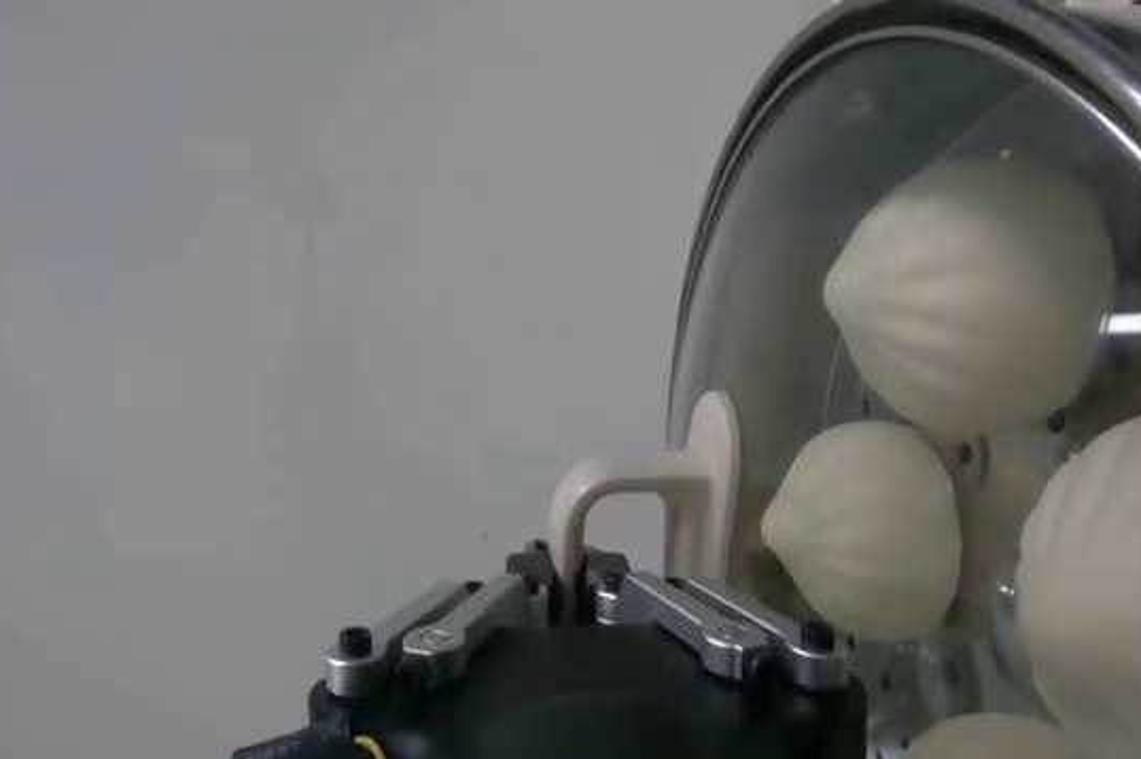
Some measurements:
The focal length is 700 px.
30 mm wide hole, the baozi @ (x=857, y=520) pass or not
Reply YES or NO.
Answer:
NO.
